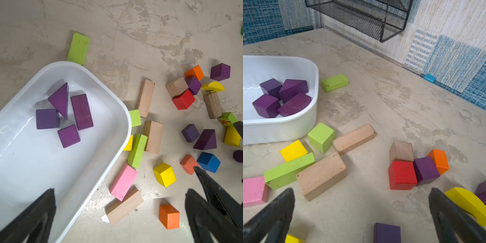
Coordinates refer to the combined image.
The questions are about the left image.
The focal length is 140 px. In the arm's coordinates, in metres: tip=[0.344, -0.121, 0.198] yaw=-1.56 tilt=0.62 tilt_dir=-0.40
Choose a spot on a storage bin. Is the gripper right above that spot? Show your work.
Storage bin: at (6, 168)
Spot straight below the gripper: (96, 154)
Gap right in the image: about -0.144 m
Gap up in the image: about -0.014 m
Image right, in the arm's axes = (cos(yaw), sin(yaw)) = (cos(-1.56), sin(-1.56)) = (0.011, -1.000)
Image up, in the arm's axes = (-sin(yaw), cos(yaw)) = (1.000, 0.011)
Move = gap right * image right + gap up * image up = -0.144 * (0.011, -1.000) + (-0.014) * (1.000, 0.011) = (-0.016, 0.144) m
Goal = tip + move = (0.344, -0.121) + (-0.016, 0.144) = (0.328, 0.023) m
Length of the move = sqrt((-0.016)^2 + 0.144^2) = 0.145 m
Lined up (within 0.02 m)? 0.145 >= 0.02, so no
